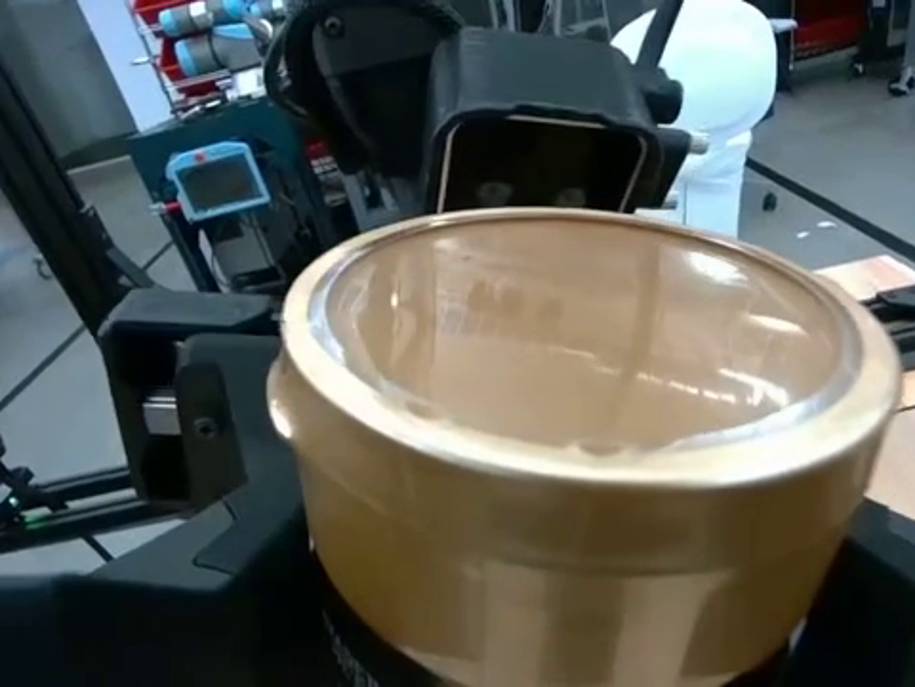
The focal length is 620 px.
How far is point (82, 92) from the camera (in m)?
4.142
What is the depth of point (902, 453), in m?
0.289
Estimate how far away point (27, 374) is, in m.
2.796
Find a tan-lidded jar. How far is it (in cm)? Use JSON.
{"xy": [582, 392], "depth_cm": 9.2}
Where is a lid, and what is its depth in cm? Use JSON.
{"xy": [586, 342], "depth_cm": 9.2}
